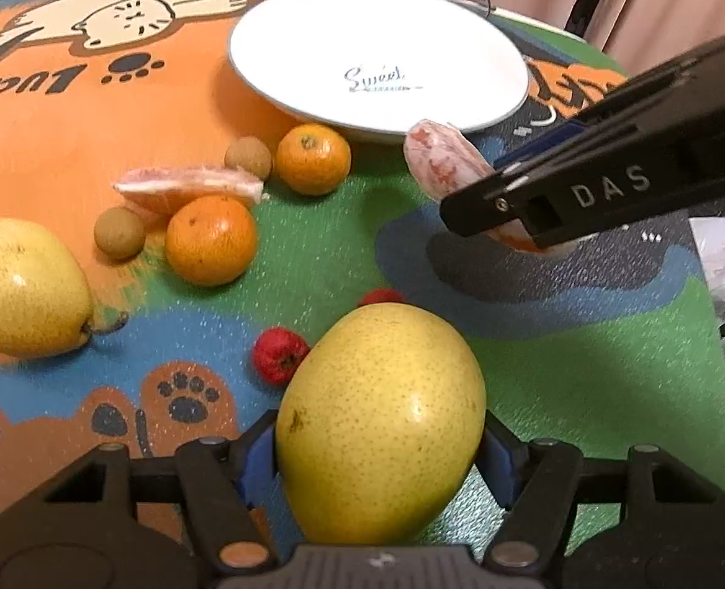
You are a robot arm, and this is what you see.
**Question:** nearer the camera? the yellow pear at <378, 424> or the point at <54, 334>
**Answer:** The yellow pear at <378, 424>.

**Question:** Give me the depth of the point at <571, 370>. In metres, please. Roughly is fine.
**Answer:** About 0.22 m.

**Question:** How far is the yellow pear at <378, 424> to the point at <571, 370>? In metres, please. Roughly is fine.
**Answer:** About 0.15 m.

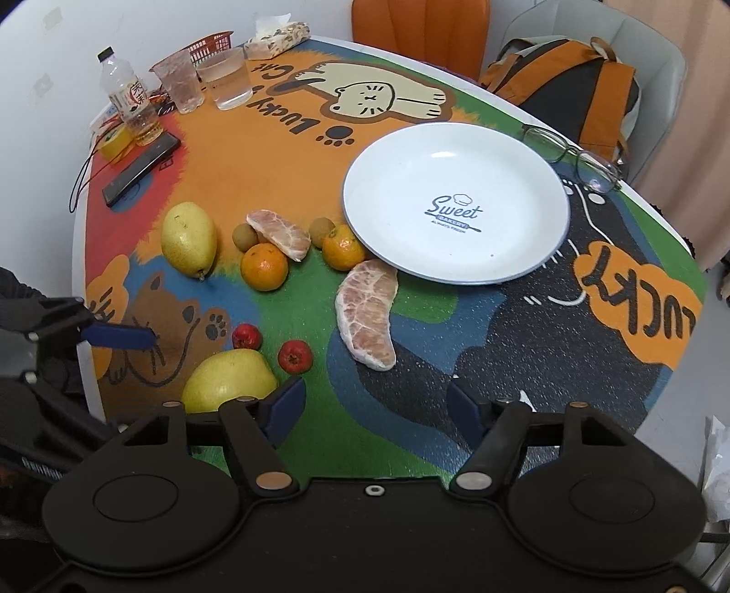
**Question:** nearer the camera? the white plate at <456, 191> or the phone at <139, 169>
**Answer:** The white plate.

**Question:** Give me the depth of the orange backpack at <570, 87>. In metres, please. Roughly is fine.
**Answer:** About 0.48 m.

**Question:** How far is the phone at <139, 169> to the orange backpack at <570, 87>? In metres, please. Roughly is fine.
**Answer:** About 0.80 m.

